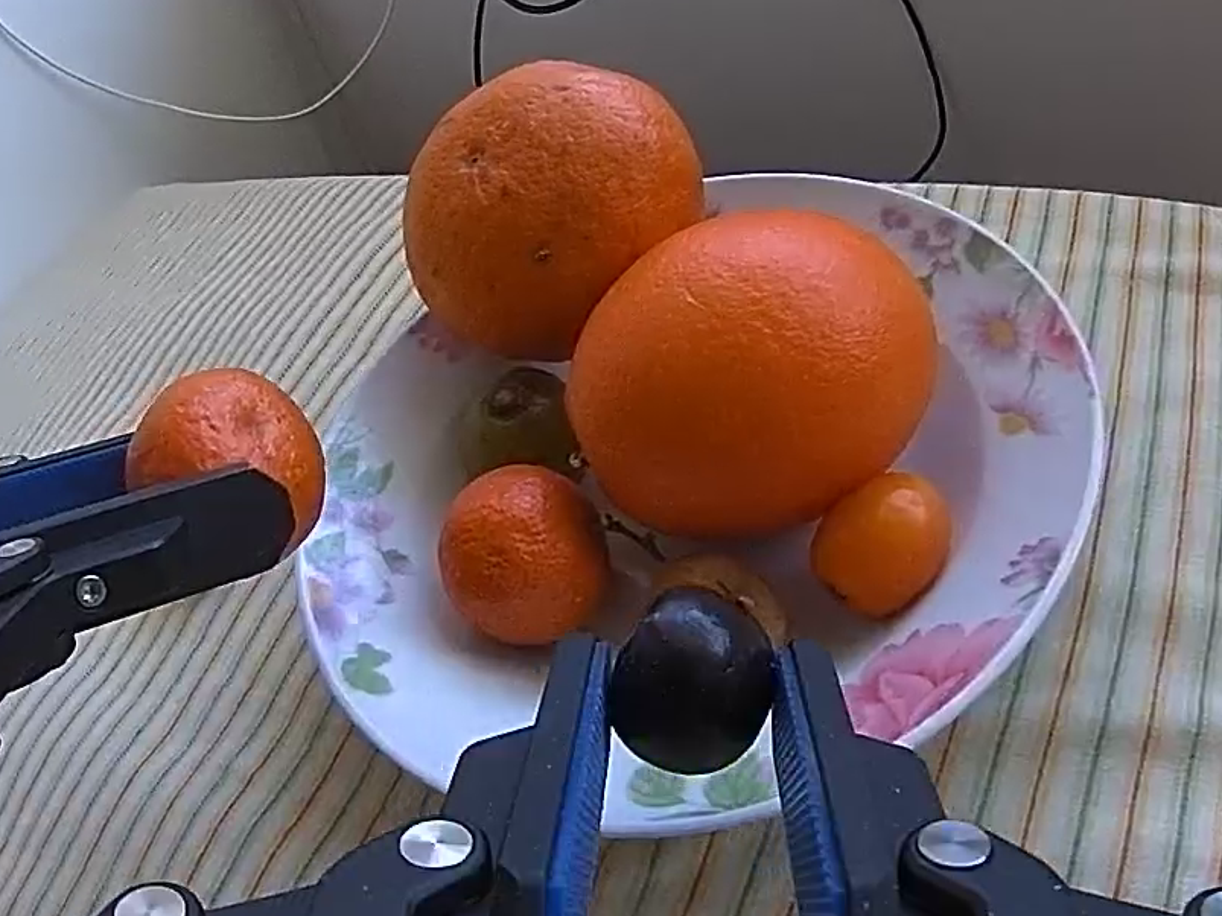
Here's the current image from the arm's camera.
**Along the viewing direction, how far away is the flowered white plate seen at column 1008, row 438? Report lengths in mm. Roughly is fine.**
That's 179 millimeters.

**Let's figure out how wide the small dark fruit seen at column 694, row 673 is. Report lengths in mm. Roughly is fine.**
About 19 millimeters.

**Next, the distance between the small dark fruit seen at column 694, row 673 and the flowered white plate seen at column 1008, row 438. Report lengths in mm. Roughly is fine.**
Around 102 millimeters, point to point.

**Compute the depth of the small dark fruit seen at column 694, row 673 in camera coordinates. Report lengths in mm. Roughly is fine.**
Close to 103 millimeters.

